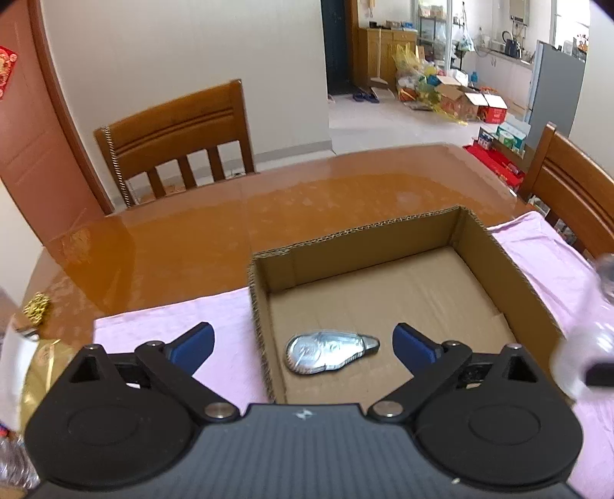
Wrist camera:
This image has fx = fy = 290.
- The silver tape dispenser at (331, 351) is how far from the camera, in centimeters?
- 24.8 centimeters or so.
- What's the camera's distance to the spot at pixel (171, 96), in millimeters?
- Close to 1498 millimeters.
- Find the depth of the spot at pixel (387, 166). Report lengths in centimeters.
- Close to 49.3 centimeters.
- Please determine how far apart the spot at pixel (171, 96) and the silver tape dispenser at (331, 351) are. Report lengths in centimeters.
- It comes to 190.4 centimeters.
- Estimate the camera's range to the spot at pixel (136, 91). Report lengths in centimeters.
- The spot at pixel (136, 91) sits about 138.0 centimeters away.
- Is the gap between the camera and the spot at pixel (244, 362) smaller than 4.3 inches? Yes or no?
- No
